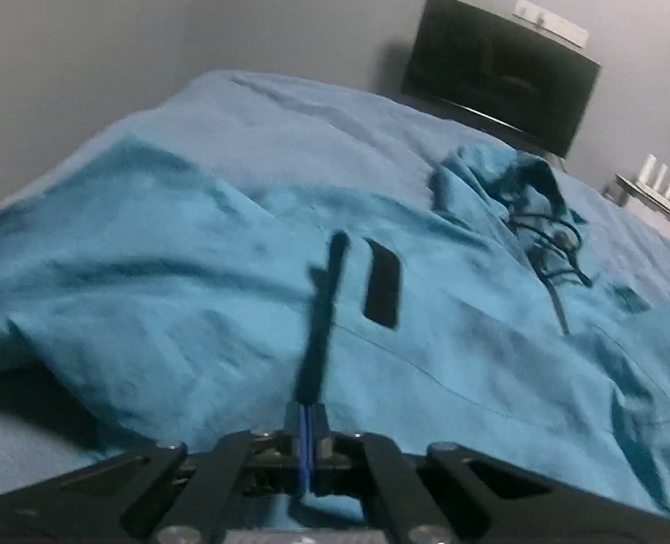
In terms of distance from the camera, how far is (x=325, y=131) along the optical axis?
2.238 ft

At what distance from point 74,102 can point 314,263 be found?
5.549ft

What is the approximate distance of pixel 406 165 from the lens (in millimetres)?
681

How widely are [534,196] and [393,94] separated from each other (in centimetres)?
158.1

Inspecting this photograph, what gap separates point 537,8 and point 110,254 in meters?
2.192

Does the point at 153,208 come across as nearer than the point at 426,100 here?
Yes

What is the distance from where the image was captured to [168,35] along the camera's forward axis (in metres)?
1.850

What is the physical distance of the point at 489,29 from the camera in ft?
5.123

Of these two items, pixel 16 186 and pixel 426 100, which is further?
pixel 426 100

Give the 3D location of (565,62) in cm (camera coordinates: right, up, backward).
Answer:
(103.0, 94.6, -154.6)

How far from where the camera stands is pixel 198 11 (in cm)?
194.5

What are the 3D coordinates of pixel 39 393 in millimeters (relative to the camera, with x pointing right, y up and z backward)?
(-140, -55, -164)

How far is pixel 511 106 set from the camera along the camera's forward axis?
1718 millimetres

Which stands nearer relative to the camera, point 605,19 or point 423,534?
point 423,534

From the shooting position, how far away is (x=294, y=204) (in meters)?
0.430

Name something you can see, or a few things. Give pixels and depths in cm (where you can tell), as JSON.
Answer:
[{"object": "large teal hooded jacket", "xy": [190, 295]}, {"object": "white router", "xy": [659, 198], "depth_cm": 179.2}, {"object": "dark monitor", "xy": [498, 72], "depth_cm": 165.4}, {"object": "thin black strip", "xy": [322, 319], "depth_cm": 25.9}, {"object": "blue bed", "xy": [292, 112], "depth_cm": 74.2}]

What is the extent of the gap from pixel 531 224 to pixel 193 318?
1.687 feet

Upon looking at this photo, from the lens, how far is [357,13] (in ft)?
6.034
